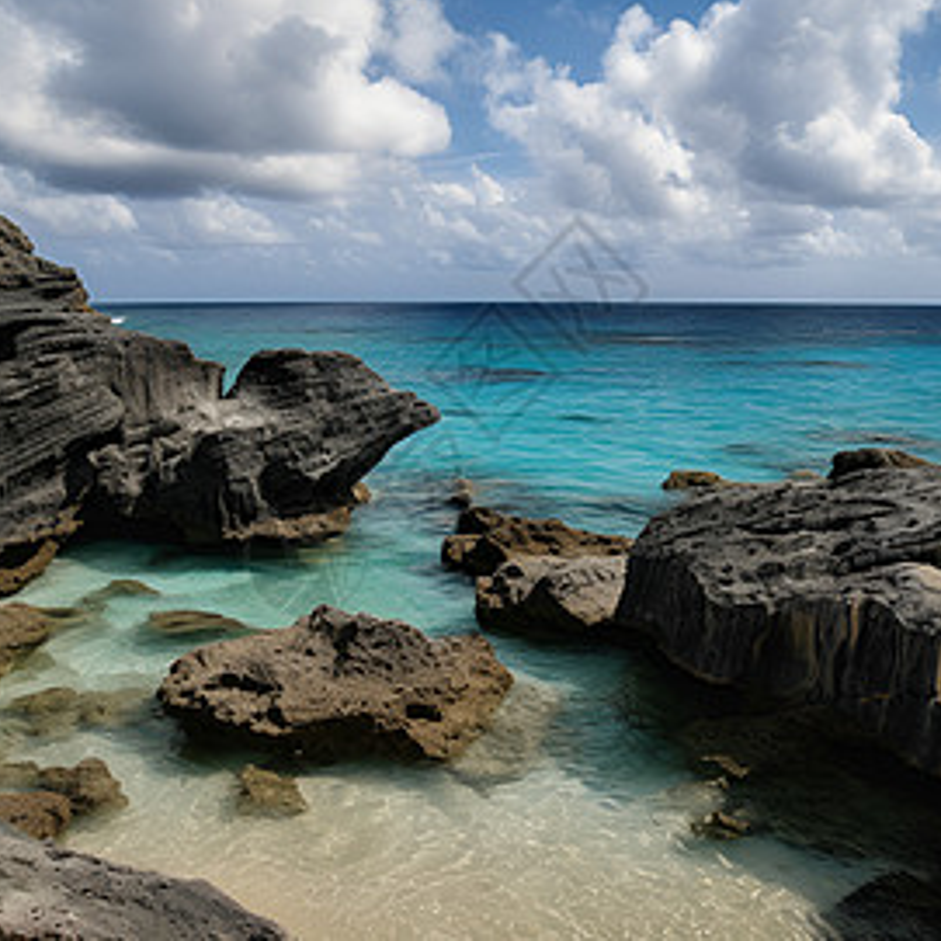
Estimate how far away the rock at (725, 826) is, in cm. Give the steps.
Edges: (692, 824), (752, 825)
Actual size ≈ 36.2 cm
Apparent size = √((752 - 692)² + (825 - 824)²) = 60 px
Focal length ≈ 800 px
Distance from the camera = focal length · actual size / apparent size = 800 · 36.2 / 60 = 482.7 cm
